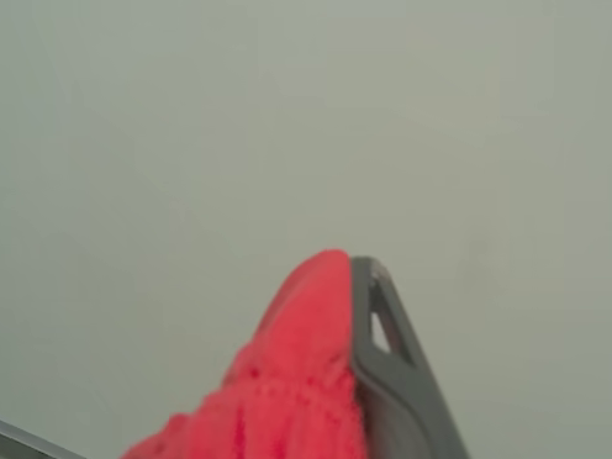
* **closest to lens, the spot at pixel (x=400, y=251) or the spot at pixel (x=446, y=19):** the spot at pixel (x=446, y=19)
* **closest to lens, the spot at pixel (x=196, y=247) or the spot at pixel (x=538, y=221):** the spot at pixel (x=538, y=221)
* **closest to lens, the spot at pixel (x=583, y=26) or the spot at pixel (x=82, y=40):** the spot at pixel (x=583, y=26)
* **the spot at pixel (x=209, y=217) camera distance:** 24 inches
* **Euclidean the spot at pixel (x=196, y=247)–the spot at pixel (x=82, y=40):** 9 inches
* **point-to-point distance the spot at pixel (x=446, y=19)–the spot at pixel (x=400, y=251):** 8 inches
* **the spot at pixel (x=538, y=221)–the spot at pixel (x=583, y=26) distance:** 7 inches
